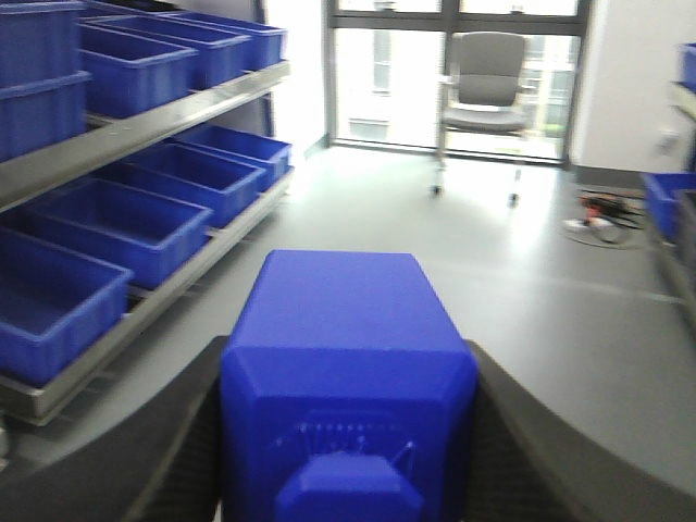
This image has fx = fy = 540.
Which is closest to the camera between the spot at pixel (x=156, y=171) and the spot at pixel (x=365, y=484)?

The spot at pixel (x=365, y=484).

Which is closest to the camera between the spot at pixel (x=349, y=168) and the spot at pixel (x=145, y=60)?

The spot at pixel (x=145, y=60).

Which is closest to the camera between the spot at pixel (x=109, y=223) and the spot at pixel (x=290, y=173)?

The spot at pixel (x=109, y=223).

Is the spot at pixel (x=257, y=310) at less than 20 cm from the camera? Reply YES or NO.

YES.

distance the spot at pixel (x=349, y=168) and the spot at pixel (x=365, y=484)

357 cm.

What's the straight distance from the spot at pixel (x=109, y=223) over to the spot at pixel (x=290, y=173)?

100 cm.

